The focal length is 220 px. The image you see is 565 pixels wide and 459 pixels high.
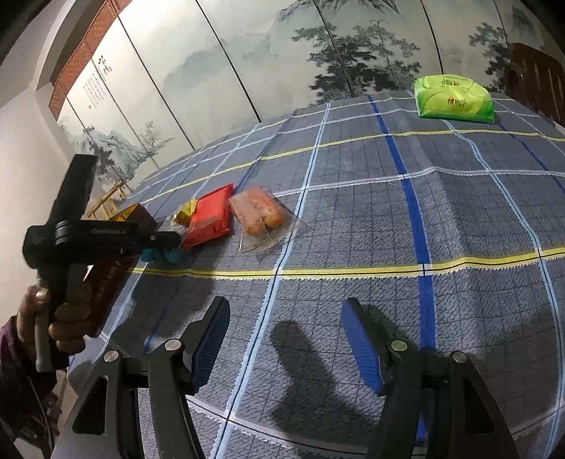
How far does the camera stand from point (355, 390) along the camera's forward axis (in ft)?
0.288

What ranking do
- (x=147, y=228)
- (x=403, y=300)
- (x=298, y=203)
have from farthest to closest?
(x=147, y=228)
(x=298, y=203)
(x=403, y=300)

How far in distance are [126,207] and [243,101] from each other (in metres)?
0.775

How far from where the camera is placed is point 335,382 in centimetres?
9.5

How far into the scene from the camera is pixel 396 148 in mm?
230

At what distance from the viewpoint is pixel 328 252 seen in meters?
0.162

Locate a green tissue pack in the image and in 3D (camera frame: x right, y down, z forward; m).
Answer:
(452, 100), at (0.247, -0.195, 0.216)

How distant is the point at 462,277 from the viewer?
0.101 m

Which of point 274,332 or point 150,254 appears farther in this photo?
point 150,254

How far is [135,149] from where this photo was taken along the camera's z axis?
142.4 cm

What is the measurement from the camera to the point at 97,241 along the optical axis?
5.55 inches

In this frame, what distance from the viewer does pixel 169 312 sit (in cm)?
18.0

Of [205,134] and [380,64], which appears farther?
[205,134]

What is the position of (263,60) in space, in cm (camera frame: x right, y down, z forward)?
(-9.1, -79.6, 83.4)

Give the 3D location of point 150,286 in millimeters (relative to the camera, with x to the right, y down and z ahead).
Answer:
(-154, 64, 223)

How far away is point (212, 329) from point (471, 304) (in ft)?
0.447

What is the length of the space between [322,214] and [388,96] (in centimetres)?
41.6

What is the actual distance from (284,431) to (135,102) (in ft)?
5.696
